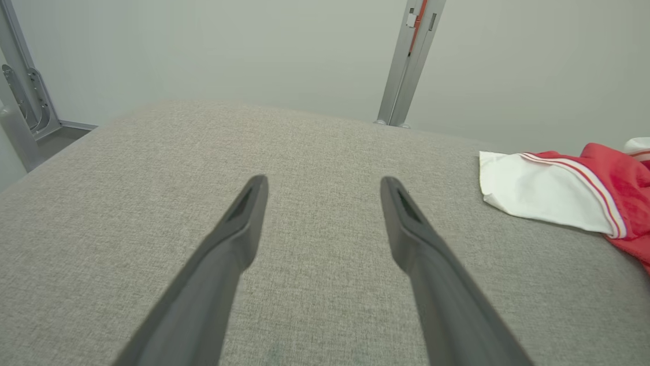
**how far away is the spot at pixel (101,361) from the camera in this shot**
145 millimeters

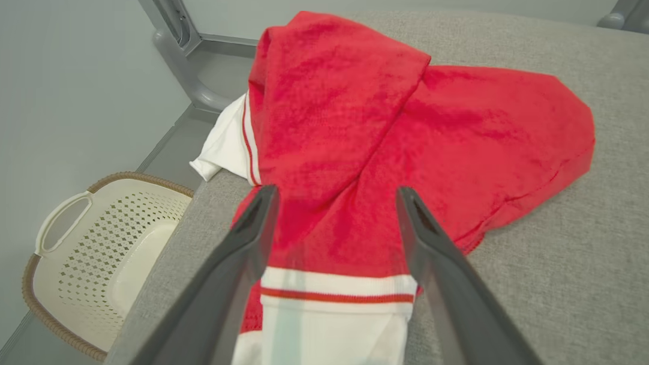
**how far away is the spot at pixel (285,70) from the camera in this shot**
159 millimeters

